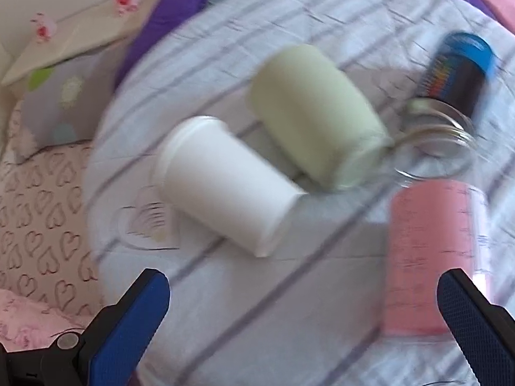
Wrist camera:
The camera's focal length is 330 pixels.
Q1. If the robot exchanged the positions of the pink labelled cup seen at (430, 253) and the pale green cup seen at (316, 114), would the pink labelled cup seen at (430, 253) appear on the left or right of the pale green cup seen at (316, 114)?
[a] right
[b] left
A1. [b]

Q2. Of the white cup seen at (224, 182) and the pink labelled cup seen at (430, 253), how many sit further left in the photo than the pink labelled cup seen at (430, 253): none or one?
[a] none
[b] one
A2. [b]

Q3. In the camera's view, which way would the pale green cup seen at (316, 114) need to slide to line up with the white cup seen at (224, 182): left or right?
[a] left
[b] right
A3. [a]

